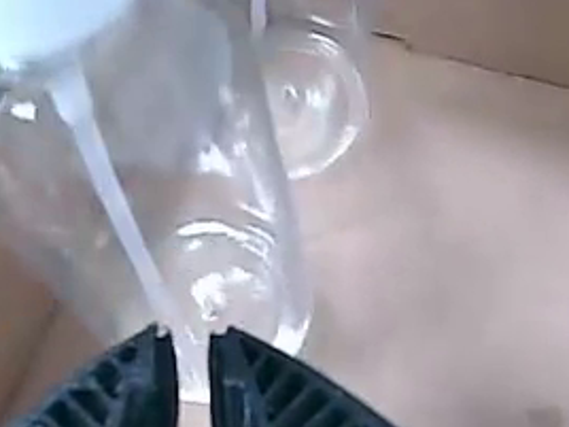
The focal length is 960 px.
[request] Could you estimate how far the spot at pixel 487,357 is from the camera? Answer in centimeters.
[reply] From the lens, the spot at pixel 487,357 is about 18.1 centimeters away.
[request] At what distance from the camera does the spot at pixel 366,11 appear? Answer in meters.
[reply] Relative to the camera, the spot at pixel 366,11 sits at a depth of 0.205 meters.
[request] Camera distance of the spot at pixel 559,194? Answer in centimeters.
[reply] The spot at pixel 559,194 sits 19.2 centimeters from the camera.
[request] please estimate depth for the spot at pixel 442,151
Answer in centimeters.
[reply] Along the camera's viewing axis, the spot at pixel 442,151 is 20.0 centimeters out.
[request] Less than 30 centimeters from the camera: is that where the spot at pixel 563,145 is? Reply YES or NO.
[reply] YES
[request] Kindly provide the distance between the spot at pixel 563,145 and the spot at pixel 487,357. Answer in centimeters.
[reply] The distance of the spot at pixel 563,145 from the spot at pixel 487,357 is about 4.7 centimeters.
